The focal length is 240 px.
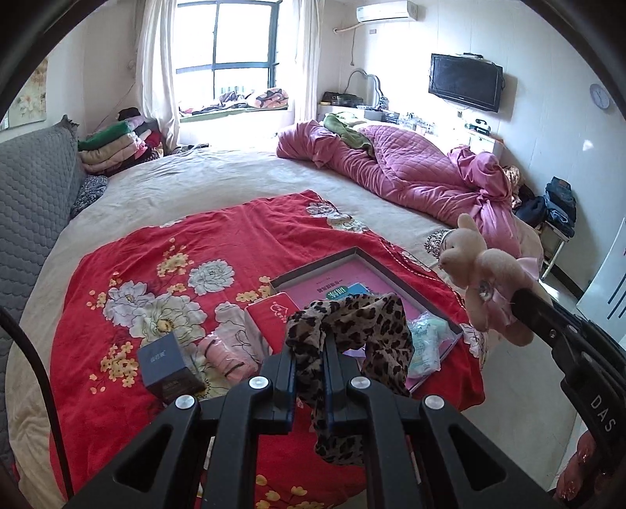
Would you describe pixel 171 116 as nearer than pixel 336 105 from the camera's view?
Yes

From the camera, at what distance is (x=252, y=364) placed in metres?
0.334

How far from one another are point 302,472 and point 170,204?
2.968 feet

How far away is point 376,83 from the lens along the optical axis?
2264 mm

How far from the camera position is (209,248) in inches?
22.57

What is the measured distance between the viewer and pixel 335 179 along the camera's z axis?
971 mm

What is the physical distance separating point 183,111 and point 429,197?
123.00 inches

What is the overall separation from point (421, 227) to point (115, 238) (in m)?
1.003

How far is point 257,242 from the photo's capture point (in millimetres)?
590

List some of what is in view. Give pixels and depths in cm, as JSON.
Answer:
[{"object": "scarf", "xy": [352, 325], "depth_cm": 12.0}, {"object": "box", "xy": [411, 290], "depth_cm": 44.9}]

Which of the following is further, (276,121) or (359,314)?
(276,121)

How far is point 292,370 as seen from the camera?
0.088m

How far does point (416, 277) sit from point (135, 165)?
6.384 ft

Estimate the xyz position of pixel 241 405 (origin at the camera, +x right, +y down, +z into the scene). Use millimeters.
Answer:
(-22, 42, 66)

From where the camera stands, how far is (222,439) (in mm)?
51

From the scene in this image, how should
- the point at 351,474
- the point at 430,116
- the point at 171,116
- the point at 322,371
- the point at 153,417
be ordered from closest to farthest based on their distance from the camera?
the point at 322,371 < the point at 351,474 < the point at 153,417 < the point at 171,116 < the point at 430,116

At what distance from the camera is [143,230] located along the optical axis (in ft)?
1.879

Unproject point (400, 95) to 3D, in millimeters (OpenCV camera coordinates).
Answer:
(1056, -2086, 2096)
